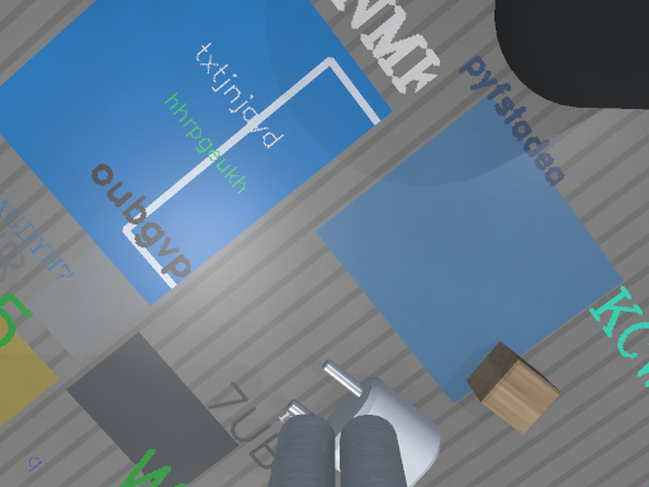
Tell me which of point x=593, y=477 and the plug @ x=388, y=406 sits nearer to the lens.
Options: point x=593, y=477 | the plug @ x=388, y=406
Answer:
the plug @ x=388, y=406
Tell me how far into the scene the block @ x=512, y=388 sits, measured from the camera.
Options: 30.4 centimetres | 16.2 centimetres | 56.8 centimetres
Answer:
16.2 centimetres
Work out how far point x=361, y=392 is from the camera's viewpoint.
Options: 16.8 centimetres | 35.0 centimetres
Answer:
16.8 centimetres
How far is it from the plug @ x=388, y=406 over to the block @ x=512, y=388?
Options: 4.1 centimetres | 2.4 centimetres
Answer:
4.1 centimetres
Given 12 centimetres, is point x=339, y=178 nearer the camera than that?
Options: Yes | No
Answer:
No
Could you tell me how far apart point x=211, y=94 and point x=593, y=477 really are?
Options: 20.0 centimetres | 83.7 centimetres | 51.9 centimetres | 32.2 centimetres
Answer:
20.0 centimetres
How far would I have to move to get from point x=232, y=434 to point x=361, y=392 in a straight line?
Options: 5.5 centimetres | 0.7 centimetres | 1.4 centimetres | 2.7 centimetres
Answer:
5.5 centimetres
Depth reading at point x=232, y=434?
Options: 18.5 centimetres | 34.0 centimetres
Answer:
18.5 centimetres
